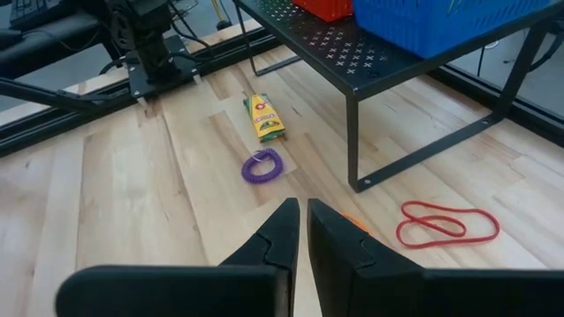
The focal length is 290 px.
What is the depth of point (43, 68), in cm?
75.1
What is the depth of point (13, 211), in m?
0.39
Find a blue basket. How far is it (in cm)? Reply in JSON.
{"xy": [426, 25], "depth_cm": 19.6}
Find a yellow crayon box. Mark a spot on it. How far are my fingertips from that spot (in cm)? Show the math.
Where the fingertips would meet: at (307, 208), depth ≈ 10.9 cm
Yellow crayon box: at (269, 128), depth ≈ 38.7 cm
Ahead = object depth - fingertip depth = 38.7 - 10.9 = 27.8 cm
Right of the fingertips ≈ -2.5 cm
Down from the fingertips ≈ -6.2 cm
Straight-line distance = √(ahead² + right² + down²) = √(27.8² + (-2.5)² + (-6.2)²) = 28.6 cm
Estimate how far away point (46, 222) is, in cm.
36.2
